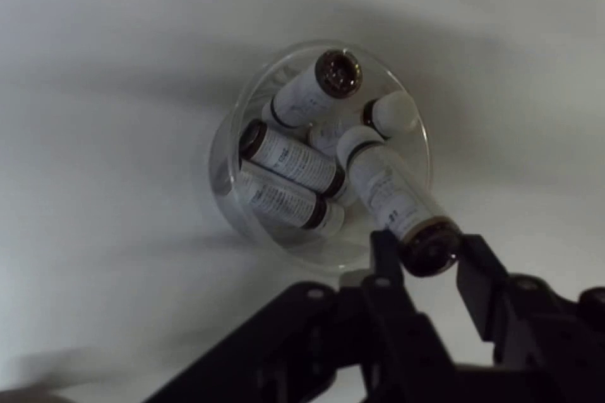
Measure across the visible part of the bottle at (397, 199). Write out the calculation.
Physical size ~ 2.2 cm
Edges: (372, 216), (419, 185)
Apparent size = sqrt((419 - 372)**2 + (216 - 185)**2) = 56 px
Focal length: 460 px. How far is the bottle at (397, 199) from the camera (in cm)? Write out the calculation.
Depth = focal length * physical size / apparent size = 460 * 2.2 / 56 = 18.1 cm
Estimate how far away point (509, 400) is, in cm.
8.7
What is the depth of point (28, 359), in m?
0.219
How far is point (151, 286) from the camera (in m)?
0.249
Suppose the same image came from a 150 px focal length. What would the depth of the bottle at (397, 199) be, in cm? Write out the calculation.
Depth = focal length * physical size / apparent size = 150 * 2.2 / 56 = 5.9 cm
